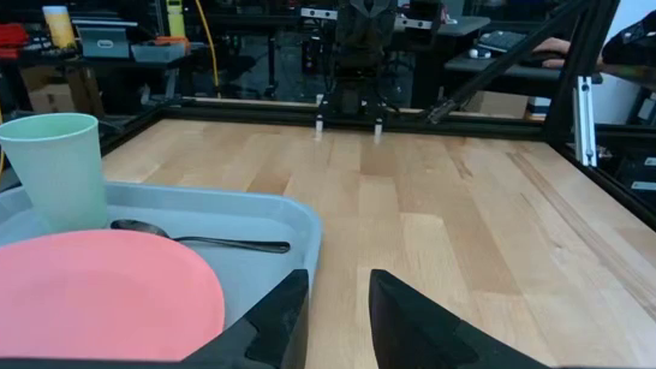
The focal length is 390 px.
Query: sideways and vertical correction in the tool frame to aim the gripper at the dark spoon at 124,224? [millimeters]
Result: left by 198 mm and down by 87 mm
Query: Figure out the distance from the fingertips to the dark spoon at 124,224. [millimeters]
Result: 356 mm
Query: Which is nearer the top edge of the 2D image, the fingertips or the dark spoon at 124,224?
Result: the dark spoon at 124,224
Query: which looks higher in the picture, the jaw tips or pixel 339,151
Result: pixel 339,151
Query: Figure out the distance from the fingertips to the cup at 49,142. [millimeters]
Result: 322 mm
